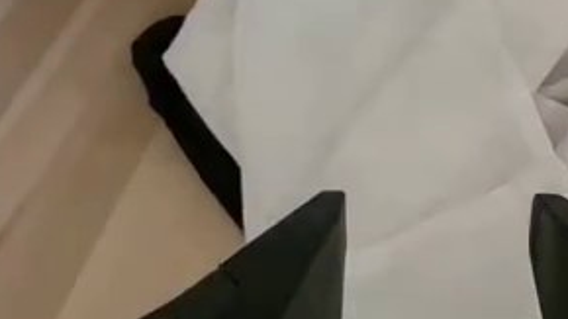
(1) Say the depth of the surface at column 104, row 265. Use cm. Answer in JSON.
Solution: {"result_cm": 30.3}
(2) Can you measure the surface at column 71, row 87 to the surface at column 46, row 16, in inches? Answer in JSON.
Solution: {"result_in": 2.7}
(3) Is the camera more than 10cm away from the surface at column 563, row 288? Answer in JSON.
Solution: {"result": false}
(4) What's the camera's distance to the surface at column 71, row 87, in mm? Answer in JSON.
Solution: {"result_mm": 370}
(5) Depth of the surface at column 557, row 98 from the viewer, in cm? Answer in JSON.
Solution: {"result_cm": 20.9}
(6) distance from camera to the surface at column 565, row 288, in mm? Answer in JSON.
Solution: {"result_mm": 85}
